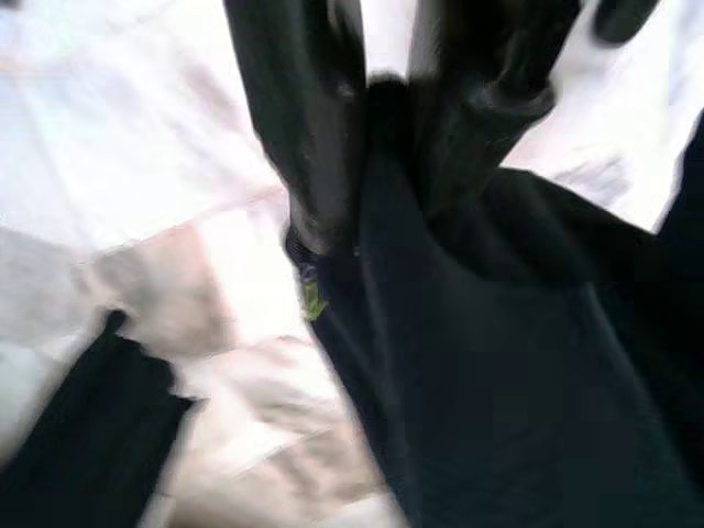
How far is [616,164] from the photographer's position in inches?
28.79

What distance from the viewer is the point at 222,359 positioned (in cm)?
104.7

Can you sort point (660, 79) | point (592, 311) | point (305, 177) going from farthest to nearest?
point (660, 79) > point (592, 311) > point (305, 177)

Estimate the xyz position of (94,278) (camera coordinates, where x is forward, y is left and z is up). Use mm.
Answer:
(940, 557, -11)

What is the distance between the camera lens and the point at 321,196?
6.9 cm

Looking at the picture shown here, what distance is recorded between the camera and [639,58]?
64.3cm

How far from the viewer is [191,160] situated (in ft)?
2.57

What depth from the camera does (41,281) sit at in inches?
37.48

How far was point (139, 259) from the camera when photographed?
2.963ft

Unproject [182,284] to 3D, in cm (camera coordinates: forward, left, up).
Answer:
(92.9, 36.1, -2.3)

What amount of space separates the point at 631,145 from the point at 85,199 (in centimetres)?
99.2

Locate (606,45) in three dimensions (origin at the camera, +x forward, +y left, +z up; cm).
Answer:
(63.7, -37.7, 33.7)

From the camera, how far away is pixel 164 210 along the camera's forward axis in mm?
842

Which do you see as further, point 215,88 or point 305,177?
point 215,88

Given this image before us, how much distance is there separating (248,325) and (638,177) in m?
0.81

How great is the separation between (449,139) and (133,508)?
97.4 centimetres

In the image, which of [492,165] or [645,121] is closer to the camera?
[492,165]

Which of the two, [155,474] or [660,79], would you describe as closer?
[660,79]

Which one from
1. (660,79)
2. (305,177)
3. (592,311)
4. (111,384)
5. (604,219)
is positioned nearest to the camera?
(305,177)

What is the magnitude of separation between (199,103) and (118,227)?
1.047 ft

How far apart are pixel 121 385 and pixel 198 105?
530mm

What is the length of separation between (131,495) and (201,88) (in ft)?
2.44

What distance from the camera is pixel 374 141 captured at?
2.87 inches
